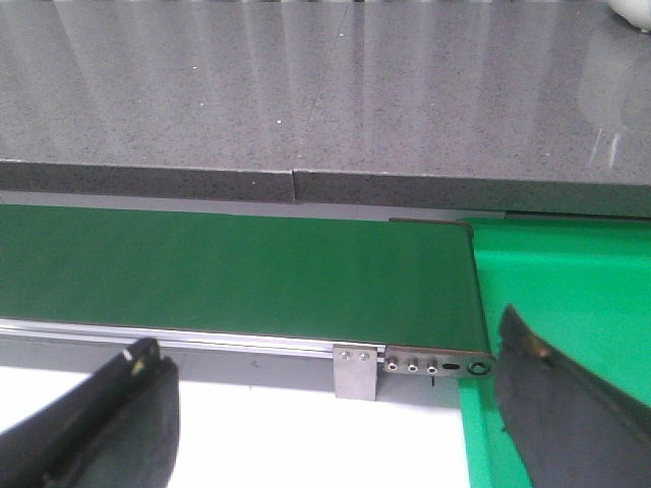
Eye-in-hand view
Query: distance camera the small bracket at (x=355, y=372)
(A) 0.39 metres
(B) 0.62 metres
(C) 0.25 metres
(D) 0.97 metres
Result: (A) 0.39 metres
Query: Is the spot at (x=227, y=85) nearer the camera than the metal rail at (x=203, y=336) is?
(A) Yes
(B) No
Result: (B) No
Query: Is it more than 0.2 metres from the camera to the spot at (x=189, y=472)?
(A) No
(B) Yes
Result: (B) Yes
